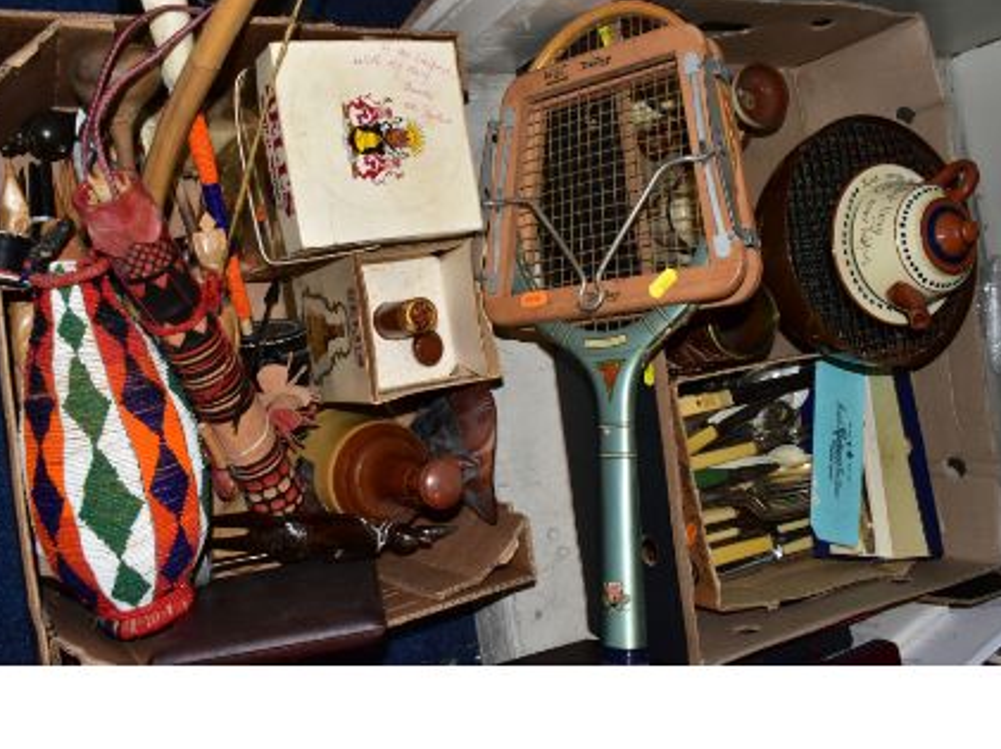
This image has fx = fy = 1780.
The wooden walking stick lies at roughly one hundred thirty-three centimetres from the camera.
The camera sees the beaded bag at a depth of one hundred thirty-four centimetres.
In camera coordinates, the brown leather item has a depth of one hundred forty-one centimetres.
